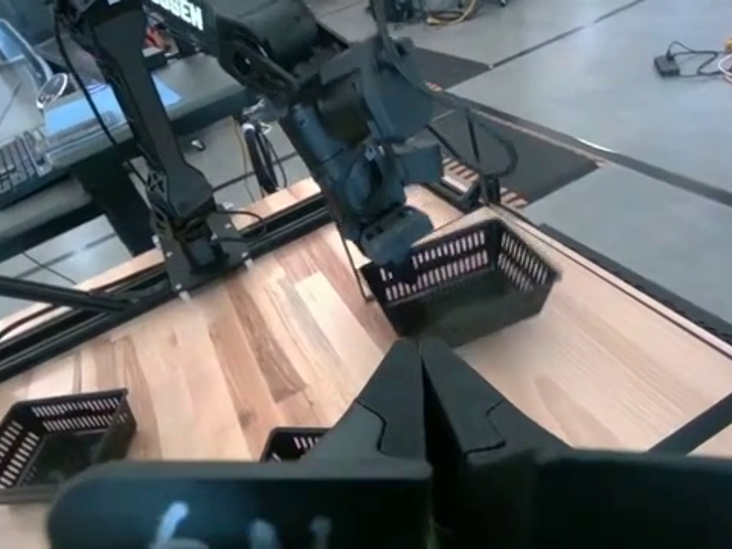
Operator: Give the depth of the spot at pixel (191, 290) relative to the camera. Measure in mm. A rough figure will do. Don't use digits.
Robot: seven hundred forty-four millimetres
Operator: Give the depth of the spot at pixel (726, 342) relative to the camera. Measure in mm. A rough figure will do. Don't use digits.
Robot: four hundred twenty-four millimetres
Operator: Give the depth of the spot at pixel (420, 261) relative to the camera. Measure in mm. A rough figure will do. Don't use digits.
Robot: five hundred thirty-six millimetres
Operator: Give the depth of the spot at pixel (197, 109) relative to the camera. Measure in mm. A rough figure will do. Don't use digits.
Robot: one thousand sixty-nine millimetres
